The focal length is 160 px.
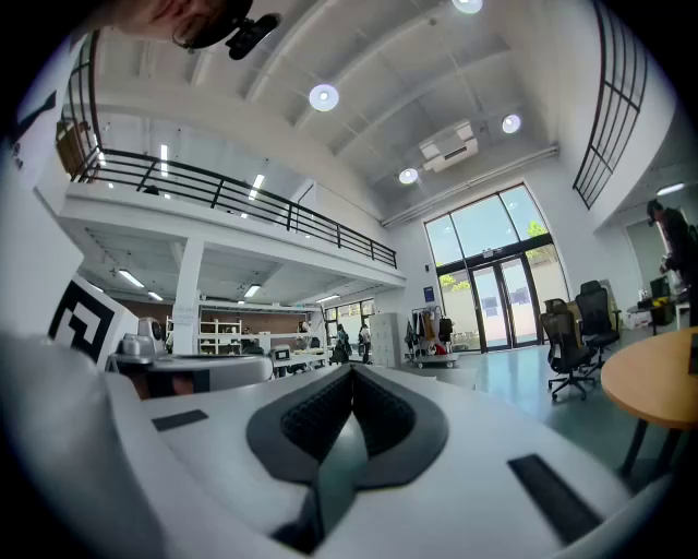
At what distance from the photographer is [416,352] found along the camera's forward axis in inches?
170.02

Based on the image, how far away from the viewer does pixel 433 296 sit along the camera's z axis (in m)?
4.685

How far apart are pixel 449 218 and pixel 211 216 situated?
6178 millimetres

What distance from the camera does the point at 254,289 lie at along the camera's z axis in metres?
3.995

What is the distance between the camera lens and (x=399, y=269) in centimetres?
564.0

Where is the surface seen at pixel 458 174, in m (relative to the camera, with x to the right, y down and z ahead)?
(3.317, -3.408, 4.100)

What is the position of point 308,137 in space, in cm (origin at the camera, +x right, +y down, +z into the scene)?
(-138.5, -445.7, 397.7)

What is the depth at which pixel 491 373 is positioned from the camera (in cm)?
227.7

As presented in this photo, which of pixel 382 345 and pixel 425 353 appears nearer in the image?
pixel 425 353

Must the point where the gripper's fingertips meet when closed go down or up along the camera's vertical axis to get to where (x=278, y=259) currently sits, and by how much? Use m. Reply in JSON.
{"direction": "up", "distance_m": 0.443}

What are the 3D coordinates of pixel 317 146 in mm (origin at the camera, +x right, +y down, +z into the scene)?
(-1111, -4261, 4251)

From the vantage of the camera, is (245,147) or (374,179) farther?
(374,179)

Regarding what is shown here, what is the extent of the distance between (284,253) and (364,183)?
4545 mm

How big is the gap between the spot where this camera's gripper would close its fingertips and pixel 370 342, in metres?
6.392

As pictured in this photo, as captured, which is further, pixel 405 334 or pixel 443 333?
pixel 405 334

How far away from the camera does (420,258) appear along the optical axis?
203.83 inches

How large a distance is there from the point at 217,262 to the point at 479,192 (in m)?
7.167

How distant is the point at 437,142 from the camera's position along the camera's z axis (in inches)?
124.11

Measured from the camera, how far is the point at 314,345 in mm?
7156

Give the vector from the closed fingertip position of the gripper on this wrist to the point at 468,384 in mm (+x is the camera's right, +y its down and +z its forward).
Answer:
(740, 601, 712)

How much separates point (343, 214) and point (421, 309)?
12.121 ft

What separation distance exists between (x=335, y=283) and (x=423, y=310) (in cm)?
275.6

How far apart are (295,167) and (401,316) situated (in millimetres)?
5533

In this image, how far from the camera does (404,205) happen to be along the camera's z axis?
556.4 cm

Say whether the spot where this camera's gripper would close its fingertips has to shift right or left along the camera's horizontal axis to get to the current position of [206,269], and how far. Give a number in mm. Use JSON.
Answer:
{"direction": "left", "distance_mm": 3444}
